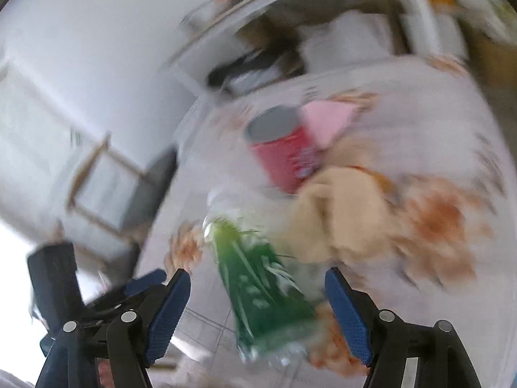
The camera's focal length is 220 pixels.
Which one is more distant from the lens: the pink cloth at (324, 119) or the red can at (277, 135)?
pink cloth

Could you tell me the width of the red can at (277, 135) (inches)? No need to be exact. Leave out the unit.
2

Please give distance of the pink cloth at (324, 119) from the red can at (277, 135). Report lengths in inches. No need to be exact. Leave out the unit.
5

